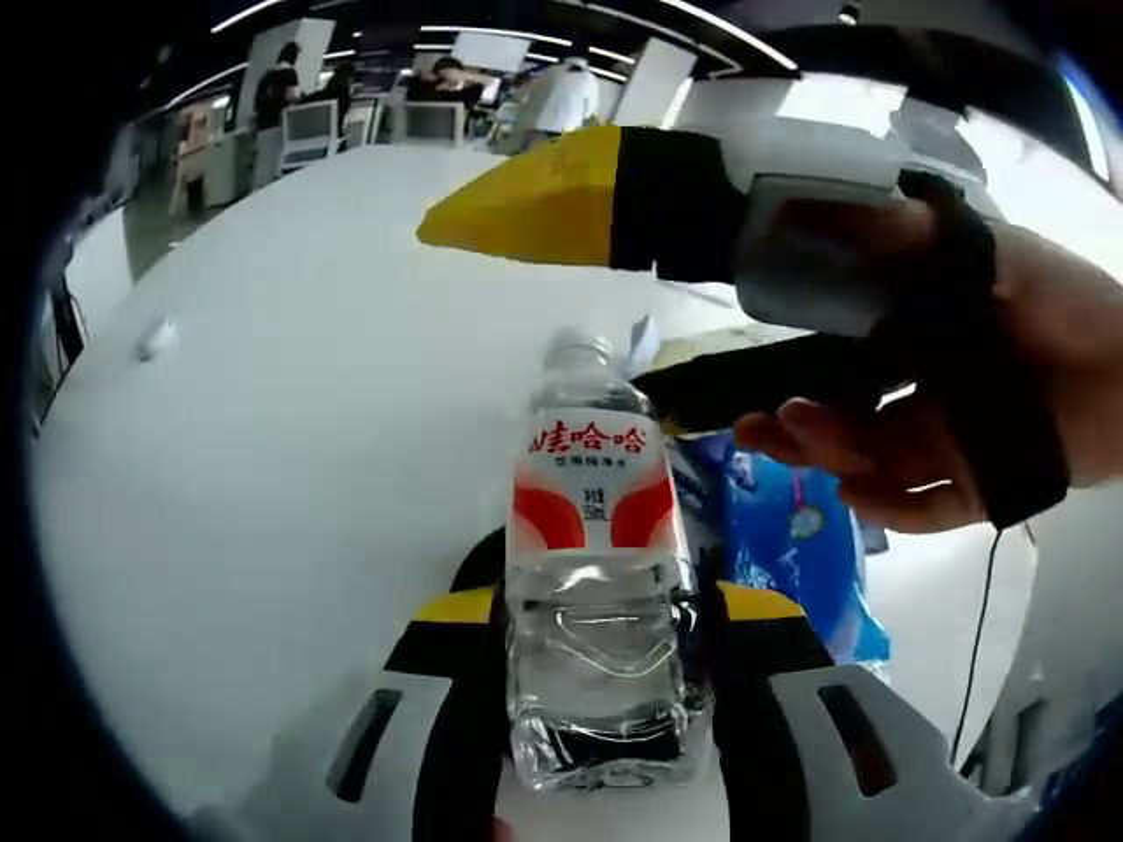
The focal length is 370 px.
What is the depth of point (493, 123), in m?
2.138
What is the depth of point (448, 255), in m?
0.287
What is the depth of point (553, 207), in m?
0.058
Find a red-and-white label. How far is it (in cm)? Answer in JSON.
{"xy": [593, 490], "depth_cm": 9.9}
